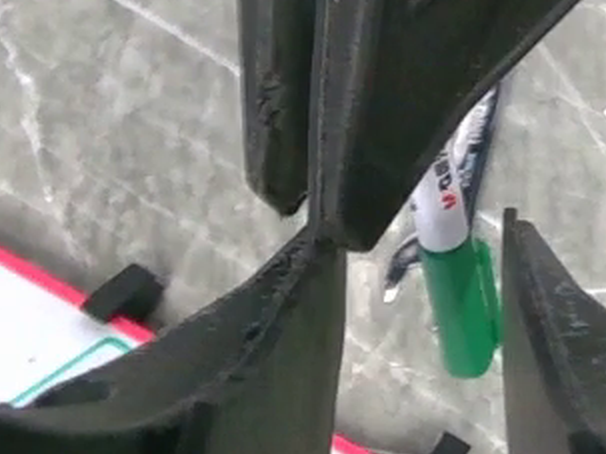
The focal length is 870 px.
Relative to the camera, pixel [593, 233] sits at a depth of 0.39 m.
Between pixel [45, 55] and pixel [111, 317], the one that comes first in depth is pixel [111, 317].
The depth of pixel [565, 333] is 0.09 m.
